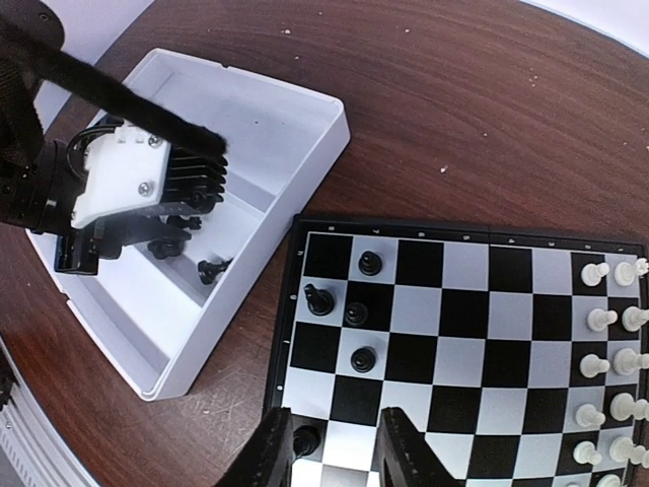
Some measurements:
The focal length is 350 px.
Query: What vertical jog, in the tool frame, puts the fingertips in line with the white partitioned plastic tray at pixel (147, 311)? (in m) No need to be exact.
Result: Down 0.08 m
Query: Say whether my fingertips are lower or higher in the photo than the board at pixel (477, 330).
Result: Lower
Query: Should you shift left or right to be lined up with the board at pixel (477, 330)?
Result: Right
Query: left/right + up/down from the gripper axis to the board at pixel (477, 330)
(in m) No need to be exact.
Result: Right 0.09 m and down 0.05 m
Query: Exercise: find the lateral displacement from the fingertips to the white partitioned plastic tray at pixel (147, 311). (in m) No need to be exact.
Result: Left 0.16 m
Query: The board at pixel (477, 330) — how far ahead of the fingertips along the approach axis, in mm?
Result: About 101 mm
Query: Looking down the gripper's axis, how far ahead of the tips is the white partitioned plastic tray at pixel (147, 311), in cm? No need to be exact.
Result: About 16 cm
